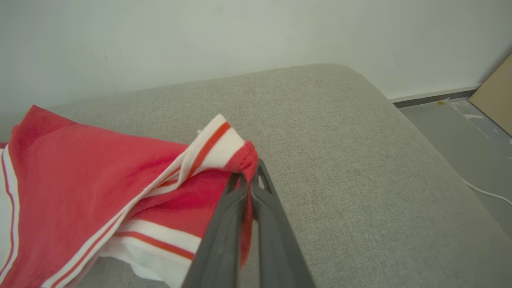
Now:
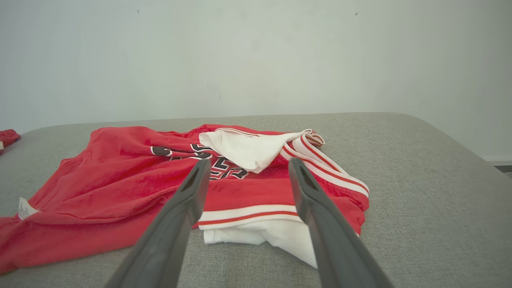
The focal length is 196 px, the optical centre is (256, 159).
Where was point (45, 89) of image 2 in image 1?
out of view
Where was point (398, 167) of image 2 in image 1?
[316, 173]
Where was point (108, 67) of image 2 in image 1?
out of view
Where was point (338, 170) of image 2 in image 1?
moved
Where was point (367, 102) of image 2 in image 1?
[299, 45]
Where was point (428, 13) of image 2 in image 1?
out of view
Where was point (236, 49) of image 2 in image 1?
out of view
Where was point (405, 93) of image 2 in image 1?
[343, 30]
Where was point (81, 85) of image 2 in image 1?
out of view
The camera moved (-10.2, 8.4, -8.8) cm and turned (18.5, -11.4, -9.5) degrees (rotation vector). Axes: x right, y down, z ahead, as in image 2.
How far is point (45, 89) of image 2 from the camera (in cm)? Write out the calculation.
Same point in image 1: out of view, so can't triangulate
Estimated depth: about 62.7 cm
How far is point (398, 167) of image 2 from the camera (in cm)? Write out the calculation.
Same point in image 1: (316, 173)
Lens distortion: small
With the camera's turn undone = (316, 173) rotated by (-18.5, 11.4, 9.5) degrees = (361, 261)
Disparity in y = 261 - 167 = 94 px
Pixels from centre = 261 - 159 = 102 px
Depth = (focal length * move down - pixels from centre * move ahead) / disparity = (196 * 8.4 - 102 * (-8.8)) / 94 = (1646.4 - (-897.6)) / 94 = 2544 / 94 = 27.1 cm
